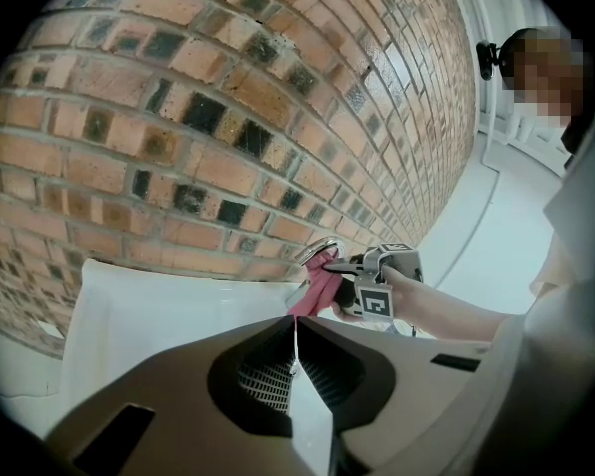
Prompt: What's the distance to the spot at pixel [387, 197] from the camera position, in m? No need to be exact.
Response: approximately 0.47 m

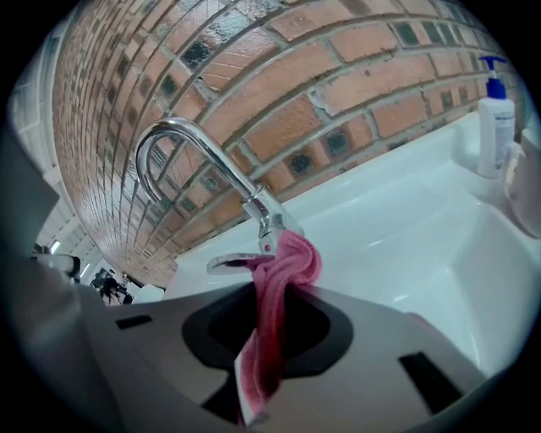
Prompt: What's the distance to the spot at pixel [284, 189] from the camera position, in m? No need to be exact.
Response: approximately 0.23 m

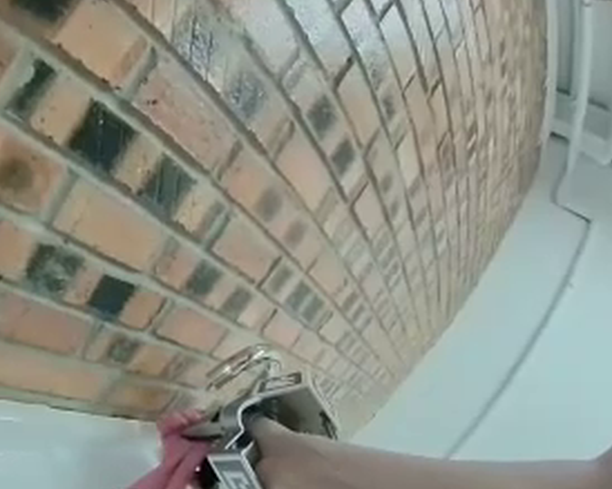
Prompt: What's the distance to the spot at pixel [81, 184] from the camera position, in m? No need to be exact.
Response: approximately 0.24 m

